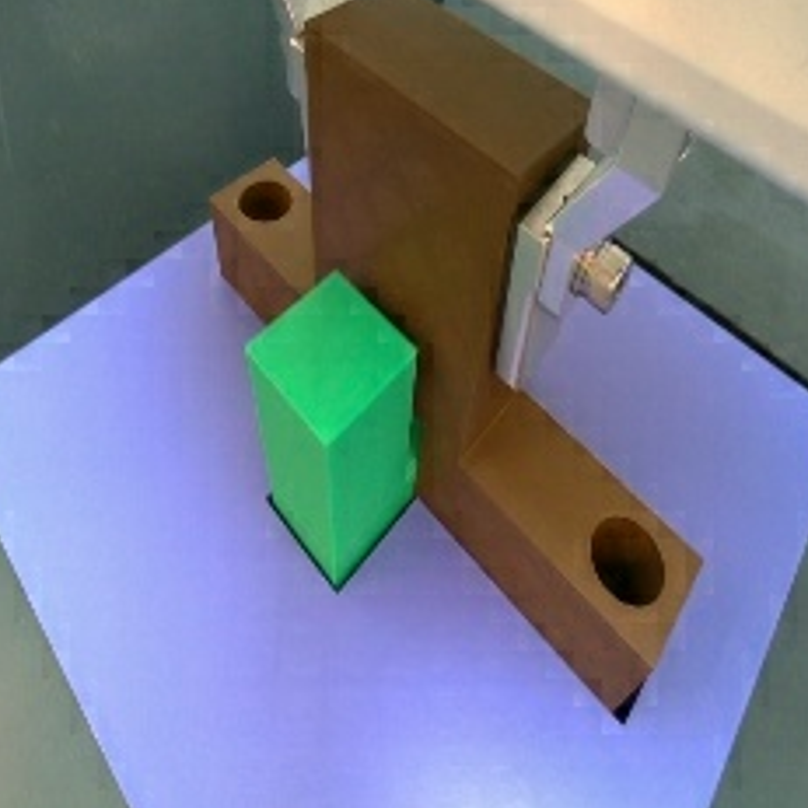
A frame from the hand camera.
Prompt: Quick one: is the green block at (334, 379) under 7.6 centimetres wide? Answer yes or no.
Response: Yes

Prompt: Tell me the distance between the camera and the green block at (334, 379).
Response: Approximately 12.8 centimetres

